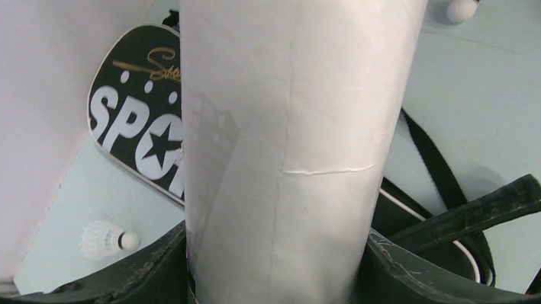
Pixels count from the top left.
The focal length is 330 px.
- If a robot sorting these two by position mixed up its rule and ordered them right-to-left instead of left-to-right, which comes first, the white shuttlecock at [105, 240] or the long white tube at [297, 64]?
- the long white tube
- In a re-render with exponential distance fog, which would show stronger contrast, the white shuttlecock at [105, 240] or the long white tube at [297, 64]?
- the long white tube
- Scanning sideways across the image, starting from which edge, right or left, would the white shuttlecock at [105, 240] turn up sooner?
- left
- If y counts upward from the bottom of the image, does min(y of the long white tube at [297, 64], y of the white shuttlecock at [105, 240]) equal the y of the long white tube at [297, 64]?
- no
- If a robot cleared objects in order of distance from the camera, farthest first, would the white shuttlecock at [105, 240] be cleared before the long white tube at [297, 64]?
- yes
